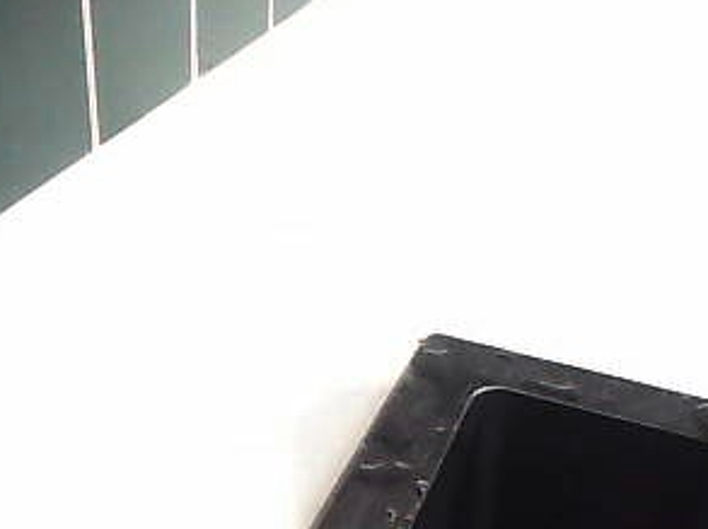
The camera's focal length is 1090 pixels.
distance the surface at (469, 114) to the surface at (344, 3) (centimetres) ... 9
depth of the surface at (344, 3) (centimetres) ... 58
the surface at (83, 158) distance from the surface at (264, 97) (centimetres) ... 14
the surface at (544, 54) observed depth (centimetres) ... 68
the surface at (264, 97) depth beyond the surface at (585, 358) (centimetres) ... 11
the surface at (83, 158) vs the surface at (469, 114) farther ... surface at (469, 114)
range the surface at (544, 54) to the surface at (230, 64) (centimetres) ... 26
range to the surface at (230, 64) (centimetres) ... 48
